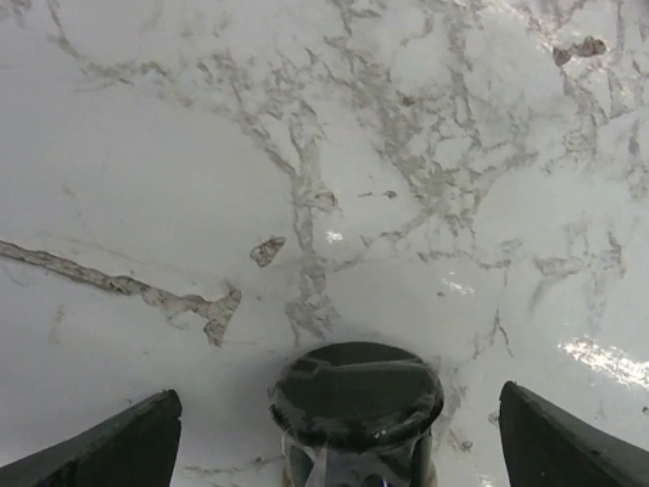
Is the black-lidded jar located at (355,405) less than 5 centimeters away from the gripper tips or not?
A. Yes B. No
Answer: A
